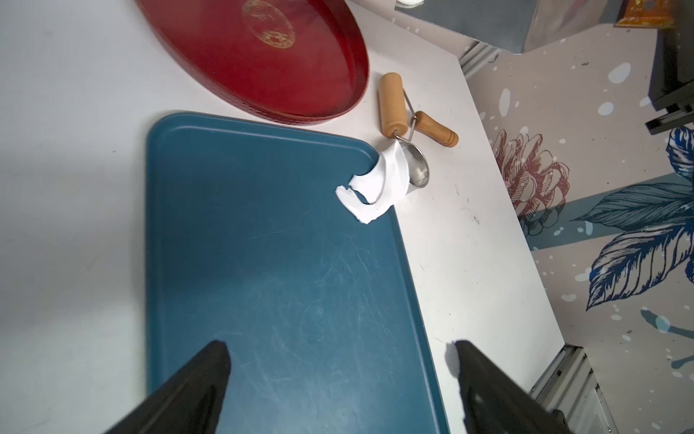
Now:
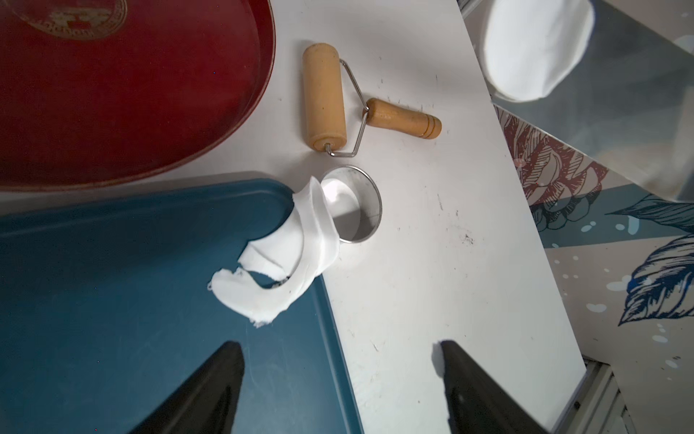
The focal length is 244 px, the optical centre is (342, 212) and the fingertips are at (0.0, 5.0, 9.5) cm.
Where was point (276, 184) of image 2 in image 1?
[368, 147]
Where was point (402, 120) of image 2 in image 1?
[436, 128]
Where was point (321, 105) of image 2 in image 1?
[395, 105]
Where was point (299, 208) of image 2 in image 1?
[386, 159]
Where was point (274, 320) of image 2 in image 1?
[369, 223]
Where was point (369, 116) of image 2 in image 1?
[417, 121]
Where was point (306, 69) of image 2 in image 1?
[382, 87]
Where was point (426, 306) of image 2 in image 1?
[451, 254]
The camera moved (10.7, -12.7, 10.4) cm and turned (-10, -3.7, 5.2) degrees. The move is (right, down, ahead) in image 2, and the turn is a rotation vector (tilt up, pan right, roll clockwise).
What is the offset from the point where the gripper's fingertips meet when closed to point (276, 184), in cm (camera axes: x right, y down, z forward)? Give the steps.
Same point in image 1: (368, 147)
Lens distortion: small
Corrected for the turn = (368, 147) rotated by (10, 3.7, -5.2) degrees = (378, 95)
Disparity in x = 378 − 276 = 102 px
Pixels from centre = 378 − 342 = 36 px
Depth = (focal length × move right − pixels from centre × move ahead) ÷ disparity = (244 × 10.7 − 36 × 10.4) ÷ 102 = (2610.8 − 374.4) ÷ 102 = 2236.4 ÷ 102 = 21.9 cm
Right of the camera ≈ -6.0 cm
Down from the camera ≈ -2.3 cm
From the fingertips = (right, down, depth) − fingertips = (-6.0, -2.3, 21.9) − (0.0, 5.0, 9.5) = (-6.0, -7.3, 12.4) cm
Between the fingers? no
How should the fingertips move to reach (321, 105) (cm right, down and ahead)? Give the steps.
Same point in image 1: (395, 105)
Lens distortion: small
Corrected for the turn = (395, 105) rotated by (10, 3.7, -5.2) degrees = (405, 41)
Disparity in x = 405 − 321 = 84 px
Pixels from centre = 405 − 342 = 63 px
Depth = (focal length × move right − pixels from centre × move ahead) ÷ disparity = (244 × 10.7 − 63 × 10.4) ÷ 84 = (2610.8 − 655.2) ÷ 84 = 1955.6 ÷ 84 = 23.3 cm
Right of the camera ≈ -2.0 cm
Down from the camera ≈ -9.6 cm
From the fingertips = (right, down, depth) − fingertips = (-2.0, -9.6, 23.3) − (0.0, 5.0, 9.5) = (-2.0, -14.6, 13.8) cm
Between the fingers? no
